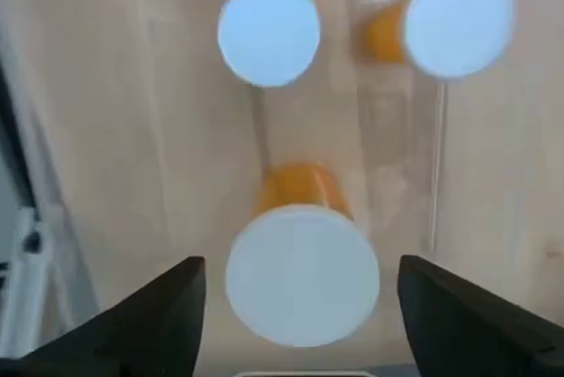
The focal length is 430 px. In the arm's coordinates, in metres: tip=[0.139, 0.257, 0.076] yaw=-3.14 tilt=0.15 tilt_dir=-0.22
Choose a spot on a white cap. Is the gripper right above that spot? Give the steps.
White cap: pixel (302, 271)
Spot straight below the gripper: (303, 243)
Error right in the picture ≈ 0.000 m
Error up in the picture ≈ -0.009 m
Picture right, in the arm's axes = (cos(yaw), sin(yaw)) = (cos(-3.14), sin(-3.14)) = (-1.000, -0.002)
Picture up, in the arm's axes = (-sin(yaw), cos(yaw)) = (0.002, -1.000)
Move = error right × picture right + error up × picture up = 0.000 × (-1.000, -0.002) + (-0.009) × (0.002, -1.000) = (0.000, 0.009) m
Goal = tip + move = (0.139, 0.257) + (0.000, 0.009) = (0.139, 0.266) m
Length of the move = √(0.000² + 0.009²) = 0.009 m
Lined up (within 0.02 m)? 0.009 < 0.02, so yes
